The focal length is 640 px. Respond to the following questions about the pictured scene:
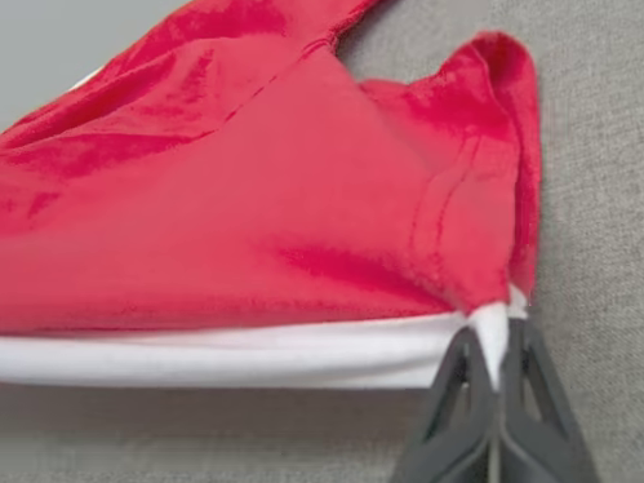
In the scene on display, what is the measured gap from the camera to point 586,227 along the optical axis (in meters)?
0.152

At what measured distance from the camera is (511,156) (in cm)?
17.1

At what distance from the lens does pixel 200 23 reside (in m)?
0.344

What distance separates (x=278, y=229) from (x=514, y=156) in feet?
0.217

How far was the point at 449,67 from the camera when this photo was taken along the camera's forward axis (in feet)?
0.683

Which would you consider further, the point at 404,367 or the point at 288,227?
the point at 288,227

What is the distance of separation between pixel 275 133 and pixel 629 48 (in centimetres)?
12.0

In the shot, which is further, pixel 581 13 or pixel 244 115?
pixel 244 115

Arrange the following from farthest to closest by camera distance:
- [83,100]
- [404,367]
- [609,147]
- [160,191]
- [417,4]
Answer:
[83,100], [417,4], [160,191], [609,147], [404,367]

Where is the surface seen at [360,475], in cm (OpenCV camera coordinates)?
(0.9, 5.5, 14.9)

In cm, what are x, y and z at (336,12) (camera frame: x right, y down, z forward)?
(0.7, -10.3, 30.0)

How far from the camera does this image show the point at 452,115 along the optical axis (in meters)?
0.198

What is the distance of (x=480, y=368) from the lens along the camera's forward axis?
0.292 feet

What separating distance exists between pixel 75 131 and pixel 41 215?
0.154 feet

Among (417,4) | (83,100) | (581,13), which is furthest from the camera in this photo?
(83,100)

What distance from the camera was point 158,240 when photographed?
0.191 m

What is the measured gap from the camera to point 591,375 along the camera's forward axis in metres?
0.128

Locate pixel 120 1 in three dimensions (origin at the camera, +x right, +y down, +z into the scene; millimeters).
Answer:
(-244, -300, 905)

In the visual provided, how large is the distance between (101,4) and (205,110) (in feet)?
2.269

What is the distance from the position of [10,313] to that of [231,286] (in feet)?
0.219

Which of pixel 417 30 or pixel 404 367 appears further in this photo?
pixel 417 30

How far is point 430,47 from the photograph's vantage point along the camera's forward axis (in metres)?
0.250

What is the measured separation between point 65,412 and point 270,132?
0.118m
